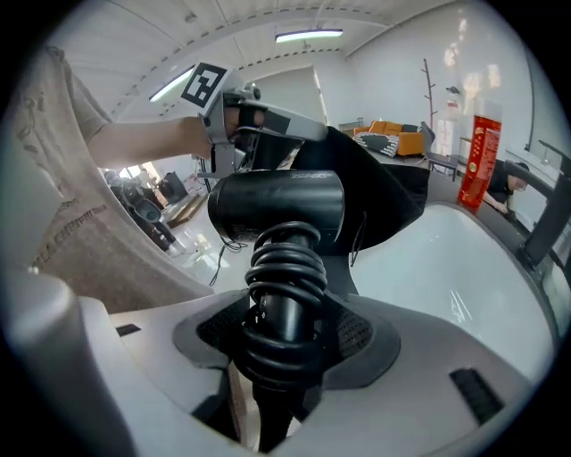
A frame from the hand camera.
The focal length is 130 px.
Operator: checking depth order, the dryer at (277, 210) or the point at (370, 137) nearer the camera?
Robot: The dryer at (277, 210).
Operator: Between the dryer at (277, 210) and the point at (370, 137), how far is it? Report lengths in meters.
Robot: About 3.654 m.
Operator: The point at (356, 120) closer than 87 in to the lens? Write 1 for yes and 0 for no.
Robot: 0
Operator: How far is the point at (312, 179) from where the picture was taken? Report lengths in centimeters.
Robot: About 11.2 cm.
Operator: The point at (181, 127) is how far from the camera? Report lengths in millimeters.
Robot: About 133 mm.
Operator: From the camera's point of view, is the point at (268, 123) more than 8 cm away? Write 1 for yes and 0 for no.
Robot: 1
